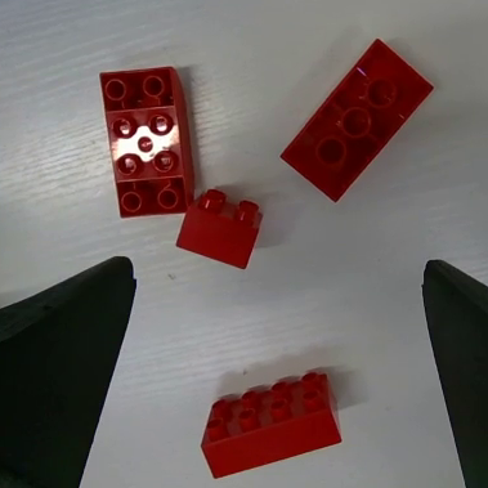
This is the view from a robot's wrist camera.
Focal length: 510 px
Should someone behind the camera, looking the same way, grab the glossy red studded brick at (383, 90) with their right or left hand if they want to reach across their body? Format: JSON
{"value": "left"}

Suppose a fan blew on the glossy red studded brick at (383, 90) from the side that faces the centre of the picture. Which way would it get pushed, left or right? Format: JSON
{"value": "right"}

